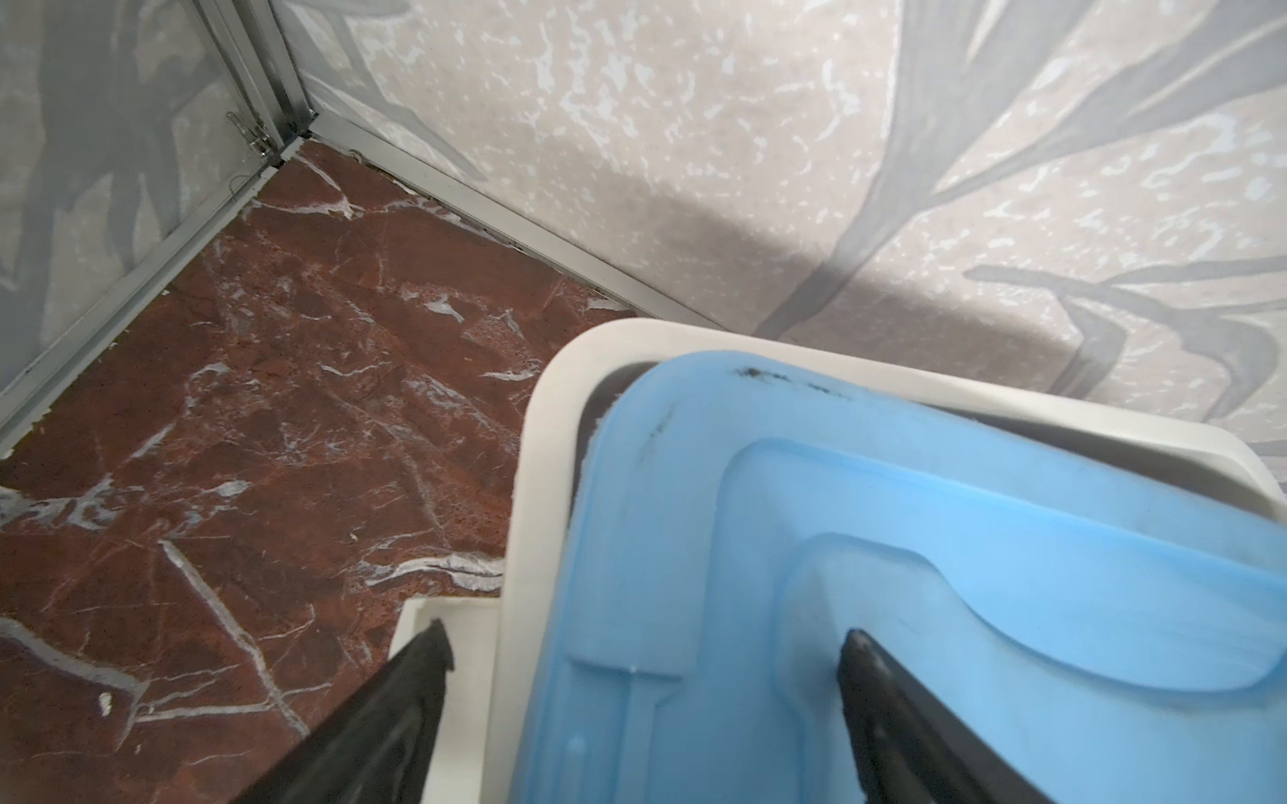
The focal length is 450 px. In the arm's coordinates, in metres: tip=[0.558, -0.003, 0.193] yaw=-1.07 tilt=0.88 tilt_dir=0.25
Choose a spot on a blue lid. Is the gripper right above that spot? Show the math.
Blue lid: pixel (1146, 701)
Spot straight below the gripper: (543, 620)
Gap right in the picture ≈ 0.134 m
Gap up in the picture ≈ -0.013 m
Picture right, in the arm's axes = (cos(yaw), sin(yaw)) = (cos(-1.07), sin(-1.07)) = (0.480, -0.877)
Picture up, in the arm's axes = (-sin(yaw), cos(yaw)) = (0.877, 0.480)
Move = gap right * picture right + gap up * picture up = 0.134 * (0.480, -0.877) + (-0.013) * (0.877, 0.480) = (0.053, -0.124) m
New position = tip + move = (0.558, -0.003) + (0.053, -0.124) = (0.611, -0.127) m
Distance to move = sqrt(0.053^2 + (-0.124)^2) = 0.135 m
Lined up (within 0.02 m)? 0.135 >= 0.02, so no
